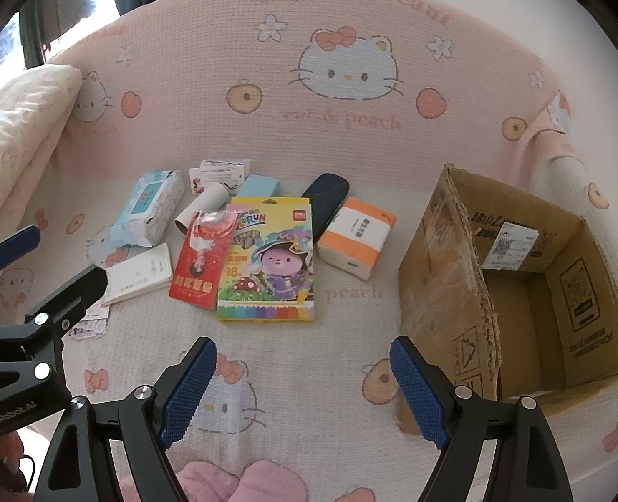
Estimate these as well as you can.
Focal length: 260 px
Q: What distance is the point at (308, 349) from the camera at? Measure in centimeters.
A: 31.1 centimeters, roughly.
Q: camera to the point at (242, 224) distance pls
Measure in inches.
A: It's about 14.0 inches away.
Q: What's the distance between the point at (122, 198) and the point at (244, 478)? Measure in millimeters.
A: Around 563 millimeters.
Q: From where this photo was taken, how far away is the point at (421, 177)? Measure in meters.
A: It's roughly 0.472 meters from the lens.
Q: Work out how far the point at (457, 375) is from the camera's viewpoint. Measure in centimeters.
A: It's 15.3 centimeters away.
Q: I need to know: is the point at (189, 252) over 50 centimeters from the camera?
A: no
